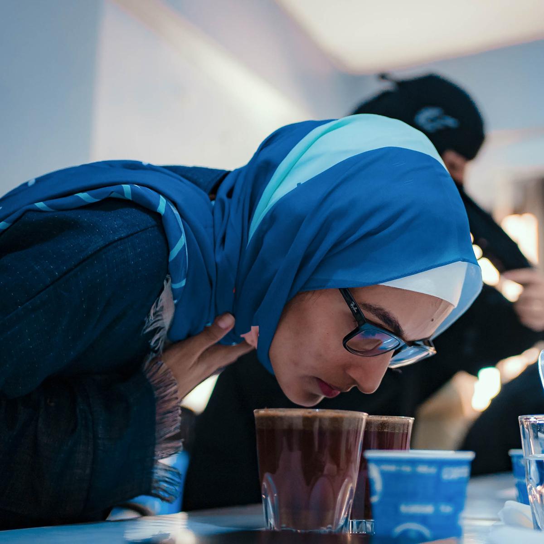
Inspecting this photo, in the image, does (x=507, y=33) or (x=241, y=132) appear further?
(x=507, y=33)

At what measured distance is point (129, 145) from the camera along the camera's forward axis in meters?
1.98

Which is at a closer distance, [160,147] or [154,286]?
[154,286]

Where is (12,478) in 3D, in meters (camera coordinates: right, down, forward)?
(-0.30, 0.24, 0.78)

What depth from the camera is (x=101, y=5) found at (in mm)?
1892

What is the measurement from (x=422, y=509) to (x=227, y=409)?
113cm

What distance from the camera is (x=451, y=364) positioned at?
6.84 feet

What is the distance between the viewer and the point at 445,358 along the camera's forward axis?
2.08m

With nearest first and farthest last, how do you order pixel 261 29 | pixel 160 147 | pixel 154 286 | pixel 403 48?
1. pixel 154 286
2. pixel 160 147
3. pixel 261 29
4. pixel 403 48

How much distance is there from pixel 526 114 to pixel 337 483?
2826 millimetres

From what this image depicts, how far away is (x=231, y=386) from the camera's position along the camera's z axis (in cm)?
165

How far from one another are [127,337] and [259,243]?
25 cm

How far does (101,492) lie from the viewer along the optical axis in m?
0.81

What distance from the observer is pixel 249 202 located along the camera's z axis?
41.8 inches

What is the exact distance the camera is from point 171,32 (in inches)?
83.4

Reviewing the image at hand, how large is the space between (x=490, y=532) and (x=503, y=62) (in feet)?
9.65

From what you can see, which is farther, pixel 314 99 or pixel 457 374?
pixel 314 99

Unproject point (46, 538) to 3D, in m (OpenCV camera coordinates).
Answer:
(-0.19, 0.22, 0.55)

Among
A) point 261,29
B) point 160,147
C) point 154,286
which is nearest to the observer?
point 154,286

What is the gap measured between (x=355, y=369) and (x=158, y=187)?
0.40 m

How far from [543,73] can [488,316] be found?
1.46 meters

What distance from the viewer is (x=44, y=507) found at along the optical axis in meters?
0.78

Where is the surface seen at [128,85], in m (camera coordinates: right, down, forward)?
(-0.42, -0.56, 1.98)
